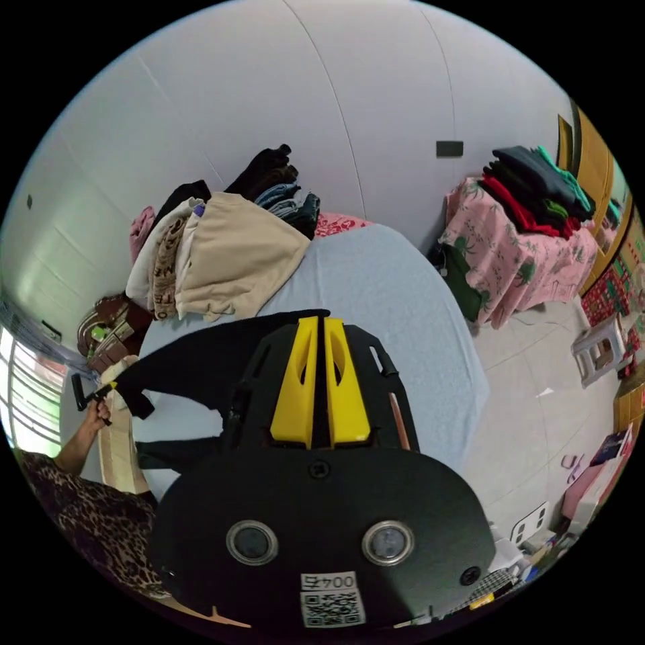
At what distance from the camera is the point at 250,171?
42.7cm

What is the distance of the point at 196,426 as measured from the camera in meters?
0.461

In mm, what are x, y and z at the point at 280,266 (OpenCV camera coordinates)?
(-129, -194, 557)

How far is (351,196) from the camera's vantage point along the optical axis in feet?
2.755

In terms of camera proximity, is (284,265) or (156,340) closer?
(284,265)

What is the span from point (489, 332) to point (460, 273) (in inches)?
22.36

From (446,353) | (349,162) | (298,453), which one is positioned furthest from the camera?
(349,162)

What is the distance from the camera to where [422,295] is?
0.424 m

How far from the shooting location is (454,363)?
333 millimetres

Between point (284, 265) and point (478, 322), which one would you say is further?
point (478, 322)

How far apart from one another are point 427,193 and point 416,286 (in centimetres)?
89.2

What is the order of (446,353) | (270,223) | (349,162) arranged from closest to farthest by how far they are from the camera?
(446,353) < (270,223) < (349,162)

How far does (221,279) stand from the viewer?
0.541 metres

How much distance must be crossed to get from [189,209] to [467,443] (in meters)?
0.896

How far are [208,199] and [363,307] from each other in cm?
61.5

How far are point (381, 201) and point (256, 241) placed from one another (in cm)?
79.6

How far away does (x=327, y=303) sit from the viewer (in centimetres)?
50.1

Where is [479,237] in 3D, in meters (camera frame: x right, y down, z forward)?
(0.827, -0.475, 0.699)

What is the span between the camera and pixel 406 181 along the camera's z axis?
770mm

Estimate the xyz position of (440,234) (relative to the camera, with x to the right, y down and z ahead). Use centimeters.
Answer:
(87.5, -69.3, 111.0)

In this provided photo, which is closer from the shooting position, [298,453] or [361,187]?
[298,453]

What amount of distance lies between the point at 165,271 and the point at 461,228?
1.408 m

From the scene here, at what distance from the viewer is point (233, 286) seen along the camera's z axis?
1.865 ft
